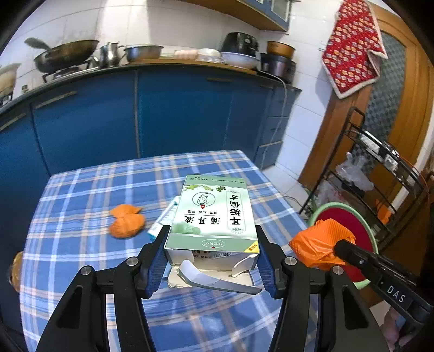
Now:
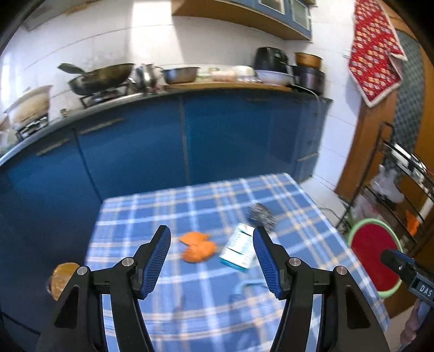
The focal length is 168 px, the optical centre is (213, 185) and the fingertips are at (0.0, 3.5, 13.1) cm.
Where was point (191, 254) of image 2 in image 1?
[116, 227]
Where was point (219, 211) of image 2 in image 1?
[157, 184]
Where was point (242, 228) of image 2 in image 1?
[177, 200]
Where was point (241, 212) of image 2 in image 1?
[180, 186]
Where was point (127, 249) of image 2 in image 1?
[61, 224]
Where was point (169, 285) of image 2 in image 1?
[94, 263]
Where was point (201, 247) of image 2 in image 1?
[128, 220]
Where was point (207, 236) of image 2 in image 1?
[138, 209]
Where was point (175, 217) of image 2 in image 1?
[111, 190]
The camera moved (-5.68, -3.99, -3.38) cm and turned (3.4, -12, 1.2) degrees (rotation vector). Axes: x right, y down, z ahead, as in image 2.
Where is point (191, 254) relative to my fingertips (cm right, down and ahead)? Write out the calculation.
Match in image 1: (116, 227)
Lens distortion: too large to triangulate
Depth by eye ≈ 27.1 cm
Right of the camera ≈ -3.8 cm
Down from the camera ≈ 12.0 cm
Offset = (right, down, depth) - fingertips = (-3.8, 12.0, 27.1) - (0.0, 3.5, 13.1) = (-3.8, 8.5, 14.0) cm
Is that point where the fingertips would close? no
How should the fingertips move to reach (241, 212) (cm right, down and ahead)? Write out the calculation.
Match in image 1: (180, 186)
Lens distortion: small
Corrected for the turn = (180, 186) rotated by (-3.4, 12, -1.2) degrees = (216, 196)
Parallax in x = 216 - 241 = -25 px
Pixels from centre = 216 - 213 = 3 px
Depth = (focal length · move right - pixels from centre · move ahead) / parallax = (168 · (-5.68) - 3 · (-3.38)) / (-25) = (-954.24 - (-10.14)) / (-25) = -944.1 / (-25) = 37.8 cm
Right of the camera ≈ 6.5 cm
Down from the camera ≈ 6.4 cm
Offset = (right, down, depth) - fingertips = (6.5, 6.4, 37.8) - (0.0, 3.5, 13.1) = (6.5, 2.9, 24.7) cm
Is that point where the fingertips would close? no
